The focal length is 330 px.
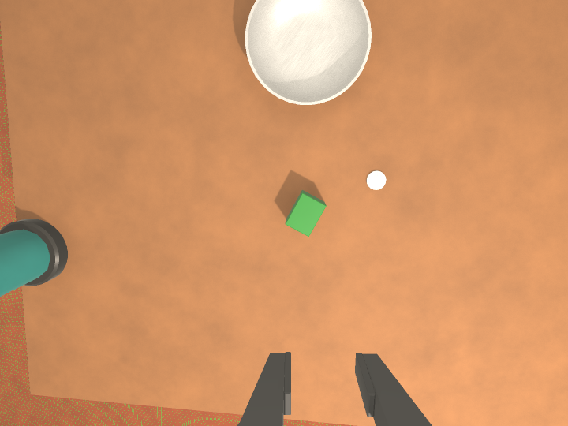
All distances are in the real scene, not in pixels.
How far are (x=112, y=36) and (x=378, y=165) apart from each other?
36.2cm

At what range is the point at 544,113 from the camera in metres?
0.40

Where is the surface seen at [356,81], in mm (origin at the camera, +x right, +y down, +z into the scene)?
(88, -158, 401)

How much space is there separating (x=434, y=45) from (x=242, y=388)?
0.52 metres

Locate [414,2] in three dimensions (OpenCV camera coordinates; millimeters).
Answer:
(150, -242, 383)

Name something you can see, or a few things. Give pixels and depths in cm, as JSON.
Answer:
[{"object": "block", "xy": [305, 213], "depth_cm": 39.9}, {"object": "bowl", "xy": [308, 46], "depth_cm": 39.3}, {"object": "coin", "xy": [375, 180], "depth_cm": 41.9}]

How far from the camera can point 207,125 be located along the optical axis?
0.42 meters

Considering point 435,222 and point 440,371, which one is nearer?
point 435,222

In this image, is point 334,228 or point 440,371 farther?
point 440,371

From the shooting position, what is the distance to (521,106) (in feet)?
1.30

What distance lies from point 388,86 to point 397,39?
52 millimetres

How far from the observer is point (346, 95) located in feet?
1.33

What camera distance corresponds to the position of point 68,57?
41.1cm

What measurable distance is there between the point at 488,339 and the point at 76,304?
573 millimetres

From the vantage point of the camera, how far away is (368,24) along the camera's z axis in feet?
1.16

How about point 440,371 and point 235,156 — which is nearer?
point 235,156

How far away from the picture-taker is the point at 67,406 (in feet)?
4.55

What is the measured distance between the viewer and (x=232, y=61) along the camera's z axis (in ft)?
1.32
